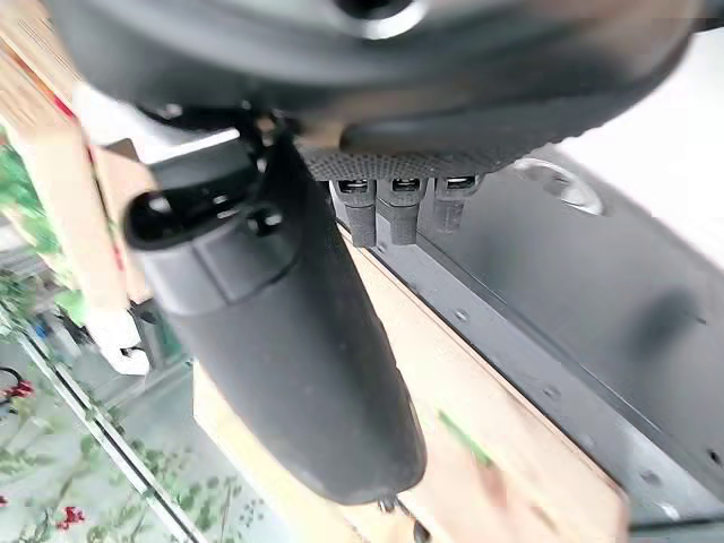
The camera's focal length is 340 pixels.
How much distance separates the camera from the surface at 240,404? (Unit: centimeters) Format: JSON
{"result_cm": 7.3}

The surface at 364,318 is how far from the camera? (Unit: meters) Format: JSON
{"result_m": 0.079}

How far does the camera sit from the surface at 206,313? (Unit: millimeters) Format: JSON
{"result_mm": 58}

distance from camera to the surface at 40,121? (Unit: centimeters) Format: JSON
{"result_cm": 43.3}

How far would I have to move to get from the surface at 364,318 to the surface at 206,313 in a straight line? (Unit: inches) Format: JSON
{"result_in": 1.4}

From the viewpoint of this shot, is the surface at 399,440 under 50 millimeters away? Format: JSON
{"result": false}

